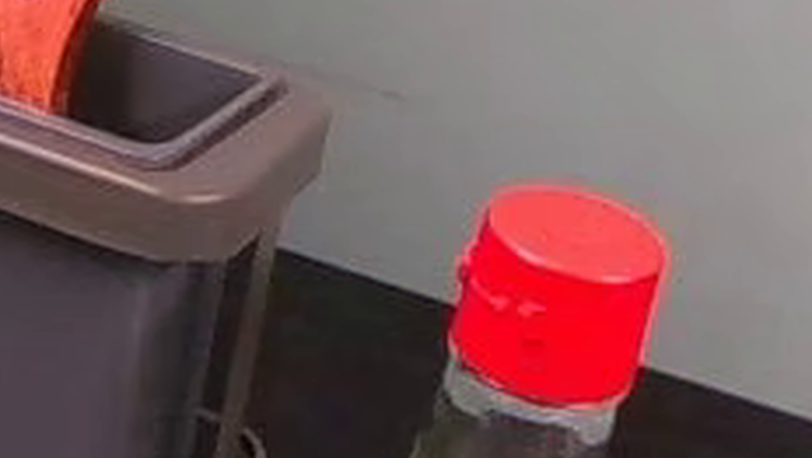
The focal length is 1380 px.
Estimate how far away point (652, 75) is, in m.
0.783
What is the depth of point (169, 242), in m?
0.206
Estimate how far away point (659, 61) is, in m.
0.779
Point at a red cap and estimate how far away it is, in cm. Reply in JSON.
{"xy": [565, 270], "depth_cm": 19.8}
